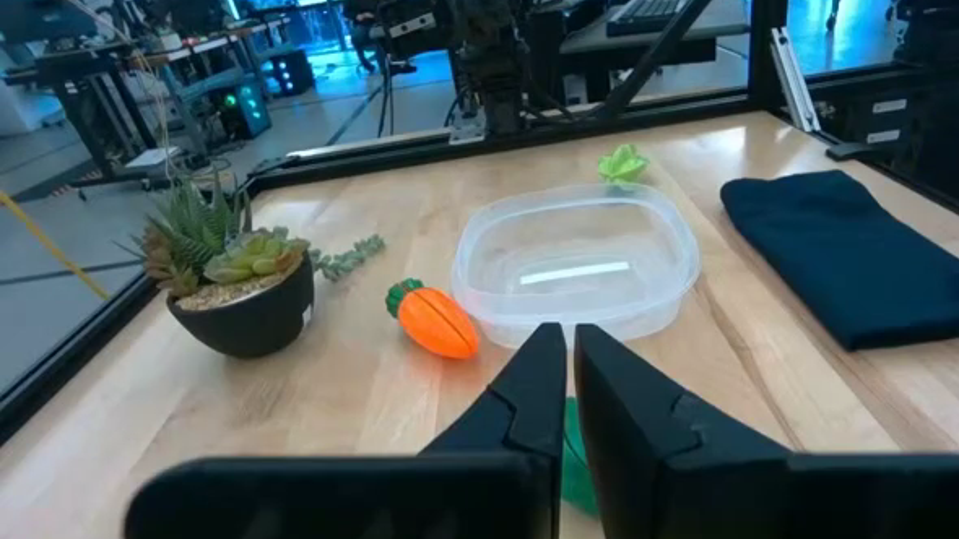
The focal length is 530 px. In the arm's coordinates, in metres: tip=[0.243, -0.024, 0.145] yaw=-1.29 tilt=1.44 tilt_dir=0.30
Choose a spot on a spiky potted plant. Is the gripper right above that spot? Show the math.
Spiky potted plant: pixel (233, 270)
Where the gripper would land: below the image
Gap right in the image ≈ -0.233 m
Gap up in the image ≈ 0.239 m
Image right, in the arm's axes = (cos(yaw), sin(yaw)) = (cos(-1.29), sin(-1.29)) = (0.277, -0.961)
Image up, in the arm's axes = (-sin(yaw), cos(yaw)) = (0.961, 0.277)
Move = gap right · image right + gap up · image up = -0.233 · (0.277, -0.961) + 0.239 · (0.961, 0.277) = (0.165, 0.290) m
Target = tip + move = (0.243, -0.024) + (0.165, 0.290) = (0.408, 0.266) m
Distance to move = √(0.165² + 0.290²) = 0.334 m
Lined up (within 0.02 m)? 0.334 ≥ 0.02, so no
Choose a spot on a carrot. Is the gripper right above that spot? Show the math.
Carrot: pixel (428, 312)
Where the gripper would land: below the image
Gap right in the image ≈ -0.094 m
Gap up in the image ≈ 0.212 m
Image right, in the arm's axes = (cos(yaw), sin(yaw)) = (cos(-1.29), sin(-1.29)) = (0.277, -0.961)
Image up, in the arm's axes = (-sin(yaw), cos(yaw)) = (0.961, 0.277)
Move = gap right · image right + gap up · image up = -0.094 · (0.277, -0.961) + 0.212 · (0.961, 0.277) = (0.178, 0.149) m
Target = tip + move = (0.243, -0.024) + (0.178, 0.149) = (0.421, 0.125) m
Distance to move = √(0.178² + 0.149²) = 0.232 m
Lined up (within 0.02 m)? 0.232 ≥ 0.02, so no
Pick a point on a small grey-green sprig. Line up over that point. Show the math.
Small grey-green sprig: pixel (342, 263)
Where the gripper would land: below the image
Gap right in the image ≈ -0.207 m
Gap up in the image ≈ 0.352 m
Image right, in the arm's axes = (cos(yaw), sin(yaw)) = (cos(-1.29), sin(-1.29)) = (0.277, -0.961)
Image up, in the arm's axes = (-sin(yaw), cos(yaw)) = (0.961, 0.277)
Move = gap right · image right + gap up · image up = -0.207 · (0.277, -0.961) + 0.352 · (0.961, 0.277) = (0.281, 0.296) m
Target = tip + move = (0.243, -0.024) + (0.281, 0.296) = (0.524, 0.272) m
Distance to move = √(0.281² + 0.296²) = 0.408 m
Lined up to begin with (within 0.02 m)? 0.408 ≥ 0.02, so no
